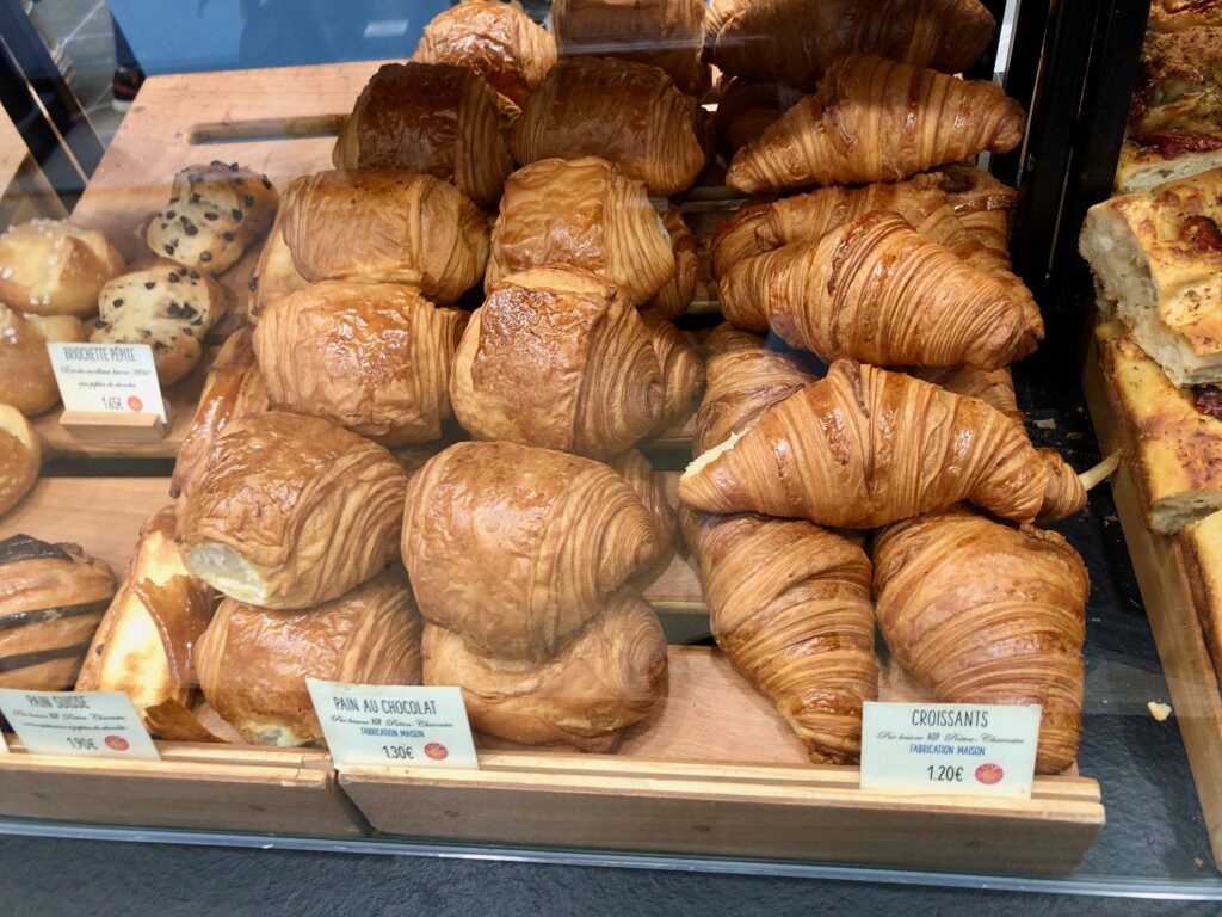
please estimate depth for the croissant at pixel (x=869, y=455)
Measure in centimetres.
62.1
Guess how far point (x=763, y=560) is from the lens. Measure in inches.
25.1
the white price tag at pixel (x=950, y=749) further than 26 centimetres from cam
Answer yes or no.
yes
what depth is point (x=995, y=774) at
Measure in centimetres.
60.7
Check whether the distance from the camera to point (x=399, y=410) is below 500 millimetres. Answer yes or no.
no
